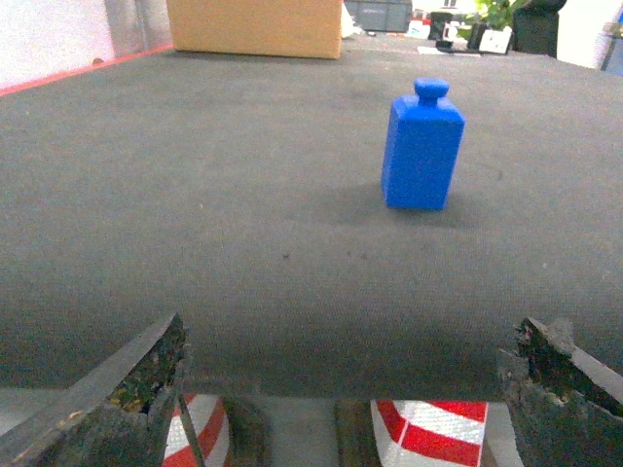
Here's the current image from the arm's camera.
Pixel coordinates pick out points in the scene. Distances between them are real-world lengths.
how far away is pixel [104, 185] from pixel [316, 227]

They're about 18.3 centimeters apart.

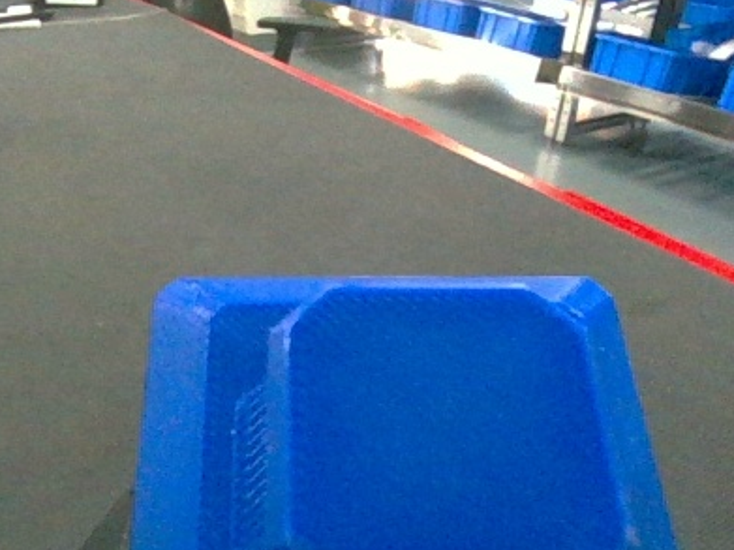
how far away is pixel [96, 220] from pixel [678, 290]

They're about 49.3 centimeters apart.

